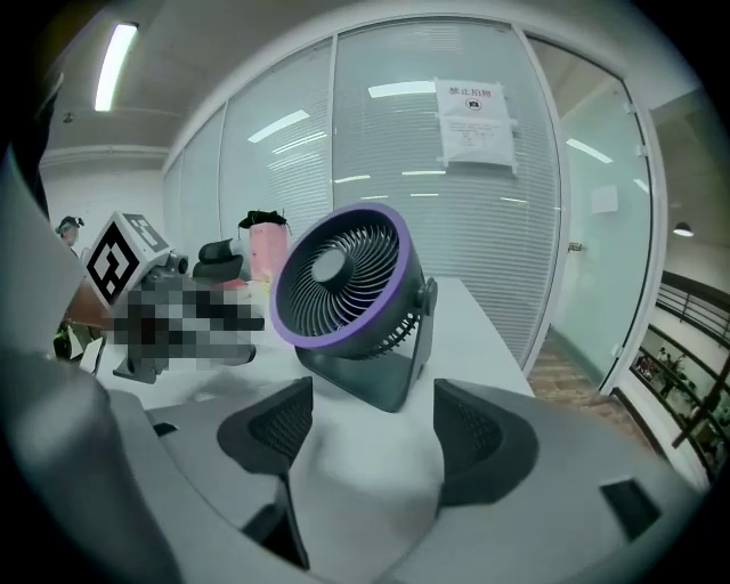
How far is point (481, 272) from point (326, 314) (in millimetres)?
776

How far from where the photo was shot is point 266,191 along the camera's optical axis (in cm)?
89.2

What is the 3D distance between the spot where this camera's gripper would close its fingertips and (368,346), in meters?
0.027

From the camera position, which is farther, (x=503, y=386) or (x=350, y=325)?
(x=503, y=386)

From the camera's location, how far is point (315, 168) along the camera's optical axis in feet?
2.496

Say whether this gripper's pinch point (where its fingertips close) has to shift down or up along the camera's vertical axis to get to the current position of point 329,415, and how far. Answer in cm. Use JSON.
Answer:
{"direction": "down", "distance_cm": 6.5}

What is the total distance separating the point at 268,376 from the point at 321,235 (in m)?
0.192

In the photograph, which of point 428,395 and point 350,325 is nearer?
point 350,325

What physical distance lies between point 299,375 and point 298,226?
90.5cm

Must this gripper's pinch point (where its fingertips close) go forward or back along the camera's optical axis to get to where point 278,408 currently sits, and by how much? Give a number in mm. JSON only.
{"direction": "back", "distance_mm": 51}

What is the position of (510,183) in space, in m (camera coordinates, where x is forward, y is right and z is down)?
(0.523, 0.612, -0.484)

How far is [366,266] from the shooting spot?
14.8 cm

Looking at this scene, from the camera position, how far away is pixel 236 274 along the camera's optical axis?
1026mm

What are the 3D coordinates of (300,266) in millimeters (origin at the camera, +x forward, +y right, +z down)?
(194, -78, -36)

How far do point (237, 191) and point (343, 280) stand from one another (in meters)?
1.450

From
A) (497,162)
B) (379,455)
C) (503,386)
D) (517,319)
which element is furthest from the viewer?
(517,319)

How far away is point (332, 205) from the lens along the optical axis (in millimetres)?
790

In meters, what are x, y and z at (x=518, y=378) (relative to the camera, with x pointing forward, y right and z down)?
(0.165, 0.195, 0.104)

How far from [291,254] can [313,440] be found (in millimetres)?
193

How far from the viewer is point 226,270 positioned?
0.972m

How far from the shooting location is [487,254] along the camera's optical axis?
2.136 feet

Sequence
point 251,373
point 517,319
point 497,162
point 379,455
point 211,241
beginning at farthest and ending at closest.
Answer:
point 211,241, point 517,319, point 497,162, point 251,373, point 379,455

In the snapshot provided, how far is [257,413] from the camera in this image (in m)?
0.044

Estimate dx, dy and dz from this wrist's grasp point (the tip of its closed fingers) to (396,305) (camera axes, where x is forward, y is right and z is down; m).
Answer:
(0.008, 0.027, -0.047)

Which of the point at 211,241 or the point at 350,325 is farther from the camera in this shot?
the point at 211,241

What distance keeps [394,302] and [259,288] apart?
0.710 metres

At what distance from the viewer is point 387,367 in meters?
0.210
